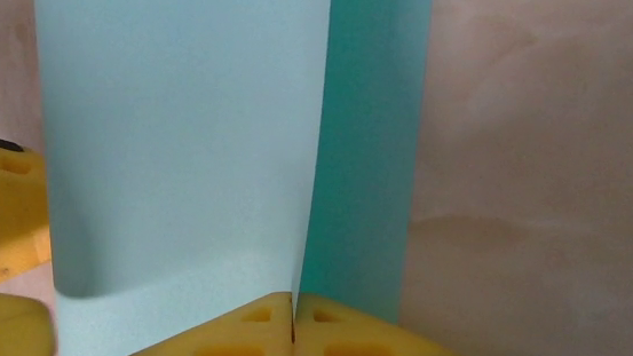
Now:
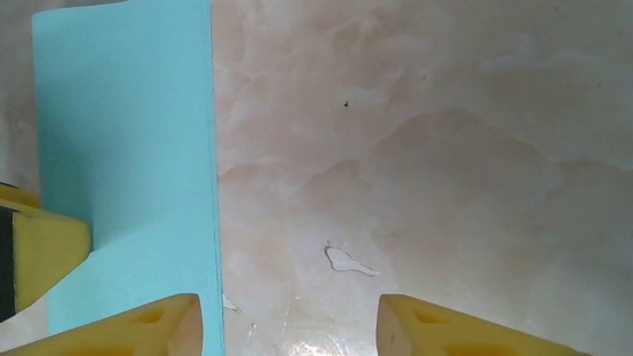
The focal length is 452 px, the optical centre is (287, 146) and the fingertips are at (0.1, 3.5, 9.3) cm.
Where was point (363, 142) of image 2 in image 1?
out of view
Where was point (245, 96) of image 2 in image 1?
[513, 77]
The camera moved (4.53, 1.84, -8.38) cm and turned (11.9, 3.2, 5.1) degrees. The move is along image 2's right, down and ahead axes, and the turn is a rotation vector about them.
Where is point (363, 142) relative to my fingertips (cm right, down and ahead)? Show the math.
Same point in image 1: out of view, so can't triangulate
Depth ≈ 13.3 cm
Right of the camera = (x − centre x) × depth ÷ focal length = (363 − 287) × 13.3 ÷ 452 = 2.2 cm
Down from the camera = (y − centre y) × depth ÷ focal length = (142 − 146) × 13.3 ÷ 452 = -0.1 cm
Offset = (right, down, depth) − fingertips = (2.2, -0.1, 13.3) − (0.1, 3.5, 9.3) = (2.1, -3.6, 4.0) cm
Would closing now pinch that exact spot? no
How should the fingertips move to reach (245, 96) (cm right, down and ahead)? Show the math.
Same point in image 1: (513, 77)
Lens distortion: small
Corrected for the turn = (513, 77) rotated by (-11.9, -3.2, -5.1) degrees = (477, 154)
Shift in x = 477 − 245 = 232 px
Pixels from centre = 477 − 287 = 190 px
Depth = (focal length × move right − pixels from centre × move ahead) ÷ shift = (452 × 4.53 − 190 × (-8.38)) ÷ 232 = (2047.56 − (-1592.2)) ÷ 232 = 3639.76 ÷ 232 = 15.7 cm
Right of the camera = (x − centre x) × depth ÷ focal length = (245 − 287) × 15.7 ÷ 452 = -1.5 cm
Down from the camera = (y − centre y) × depth ÷ focal length = (96 − 146) × 15.7 ÷ 452 = -1.7 cm
Offset = (right, down, depth) − fingertips = (-1.5, -1.7, 15.7) − (0.1, 3.5, 9.3) = (-1.6, -5.2, 6.4) cm
Would closing now pinch that exact spot? no
